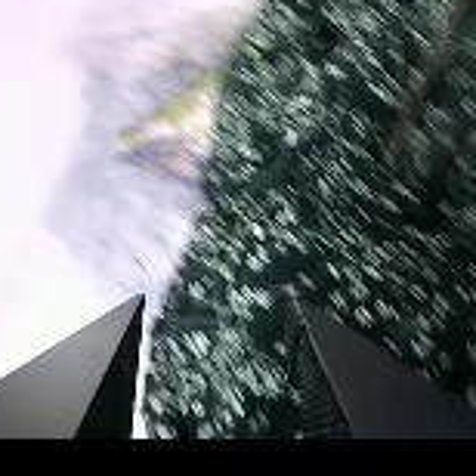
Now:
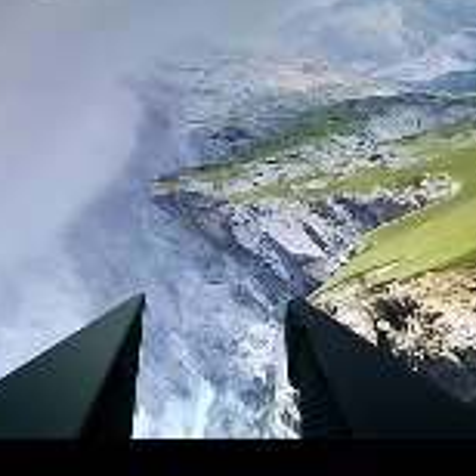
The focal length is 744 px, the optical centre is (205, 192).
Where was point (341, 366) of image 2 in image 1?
on the gripper
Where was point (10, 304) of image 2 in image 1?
[11, 298]
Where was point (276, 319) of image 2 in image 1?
moved
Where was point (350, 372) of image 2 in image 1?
on the gripper
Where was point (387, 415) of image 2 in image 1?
on the gripper
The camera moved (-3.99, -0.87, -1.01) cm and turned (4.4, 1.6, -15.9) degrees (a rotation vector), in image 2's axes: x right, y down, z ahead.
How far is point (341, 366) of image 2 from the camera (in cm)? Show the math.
In image 1: it moves with the camera, so can't triangulate
Depth by eye ≈ 13.0 cm
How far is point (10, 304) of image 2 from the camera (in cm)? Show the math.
In image 1: (11, 298)
Lens distortion: small
Without the rotation = (11, 298) rotated by (-4.4, -1.6, 15.9) degrees = (-44, 296)
Parallax in x = -44 − 10 = -54 px
Pixels from centre = -44 − 205 = -249 px
Depth = (focal length × move right − pixels from centre × move ahead) / parallax = (744 × (-3.99) − (-249) × (-1.01)) / (-54) = (-2968.56 − 251.49) / (-54) = -3220.05 / (-54) = 59.6 cm
